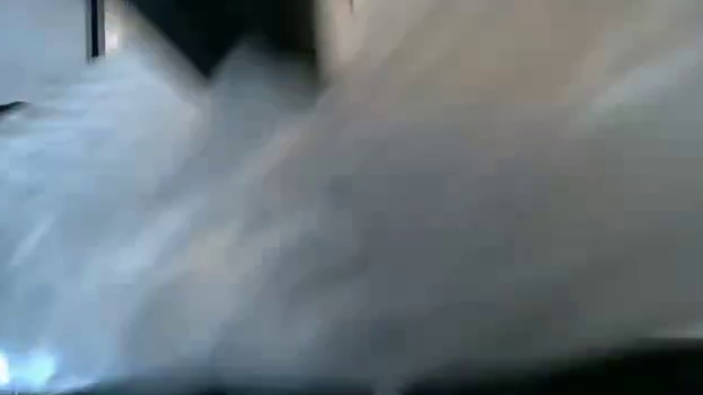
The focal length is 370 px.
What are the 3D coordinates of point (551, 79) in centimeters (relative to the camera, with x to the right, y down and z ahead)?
(8.5, -5.0, 15.4)

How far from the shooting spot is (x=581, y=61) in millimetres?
151

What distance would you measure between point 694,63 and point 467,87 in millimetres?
83

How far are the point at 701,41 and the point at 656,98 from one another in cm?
2.5

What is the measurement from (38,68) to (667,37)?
0.383 metres

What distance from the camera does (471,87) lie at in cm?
16.4

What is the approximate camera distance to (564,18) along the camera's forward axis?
0.154 m

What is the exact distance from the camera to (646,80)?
0.471 feet

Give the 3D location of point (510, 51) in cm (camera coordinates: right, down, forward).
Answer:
(7.0, -6.4, 16.0)

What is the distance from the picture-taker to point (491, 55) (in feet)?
0.534

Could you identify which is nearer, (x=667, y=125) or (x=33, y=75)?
(x=667, y=125)

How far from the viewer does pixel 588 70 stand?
150mm

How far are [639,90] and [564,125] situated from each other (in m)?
0.029

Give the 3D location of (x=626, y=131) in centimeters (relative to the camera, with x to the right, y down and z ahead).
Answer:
(11.0, -2.6, 14.5)

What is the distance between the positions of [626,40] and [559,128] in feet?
0.139

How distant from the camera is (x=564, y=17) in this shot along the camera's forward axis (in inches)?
6.05

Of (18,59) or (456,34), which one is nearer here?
(456,34)

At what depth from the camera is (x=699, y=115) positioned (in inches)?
5.43

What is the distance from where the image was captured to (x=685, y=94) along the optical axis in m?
0.139

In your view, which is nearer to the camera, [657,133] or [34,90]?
[657,133]
